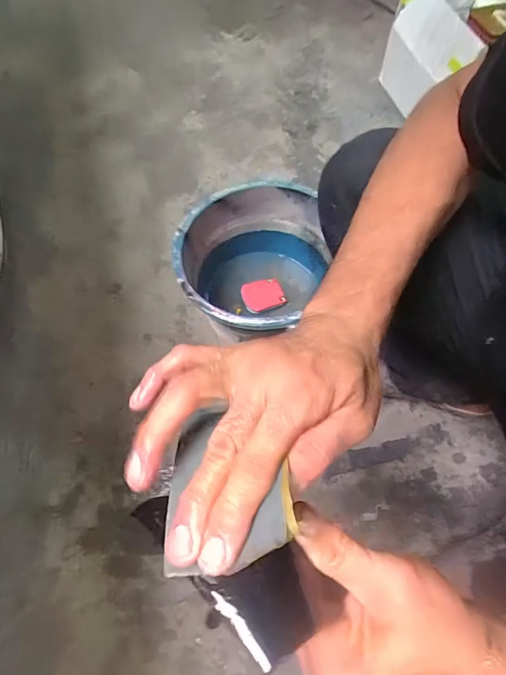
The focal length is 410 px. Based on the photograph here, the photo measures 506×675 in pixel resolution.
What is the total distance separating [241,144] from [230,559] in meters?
1.05

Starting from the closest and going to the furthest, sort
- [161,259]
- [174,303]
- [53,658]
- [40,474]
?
[53,658]
[40,474]
[174,303]
[161,259]

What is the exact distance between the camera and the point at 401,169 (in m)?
0.32

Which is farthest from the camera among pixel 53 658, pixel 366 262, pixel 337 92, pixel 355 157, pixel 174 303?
pixel 337 92

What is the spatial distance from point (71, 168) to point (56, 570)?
2.746ft

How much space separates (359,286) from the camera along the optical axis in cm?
28.7

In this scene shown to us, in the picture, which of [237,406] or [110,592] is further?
[110,592]

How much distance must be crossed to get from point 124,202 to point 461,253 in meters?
0.88

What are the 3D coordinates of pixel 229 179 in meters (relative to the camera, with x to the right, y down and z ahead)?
(-0.058, -0.387, 0.991)

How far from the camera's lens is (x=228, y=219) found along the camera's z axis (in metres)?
0.69

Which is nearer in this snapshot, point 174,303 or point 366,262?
point 366,262

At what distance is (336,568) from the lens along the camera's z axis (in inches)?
8.75

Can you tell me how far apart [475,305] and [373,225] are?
172mm

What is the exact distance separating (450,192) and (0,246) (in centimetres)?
86.6

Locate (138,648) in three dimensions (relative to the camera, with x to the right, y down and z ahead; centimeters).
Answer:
(-17.7, 48.0, 62.6)

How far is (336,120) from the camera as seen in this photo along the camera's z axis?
3.504 feet

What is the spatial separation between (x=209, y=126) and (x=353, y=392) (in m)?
1.15

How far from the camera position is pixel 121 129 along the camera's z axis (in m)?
1.19

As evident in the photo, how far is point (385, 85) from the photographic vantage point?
44.65 inches

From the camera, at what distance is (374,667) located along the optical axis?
20.6 centimetres

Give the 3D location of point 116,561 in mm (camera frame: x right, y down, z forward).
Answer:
(-227, 371, 673)

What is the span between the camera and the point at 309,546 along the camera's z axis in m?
0.22

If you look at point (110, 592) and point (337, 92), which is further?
point (337, 92)
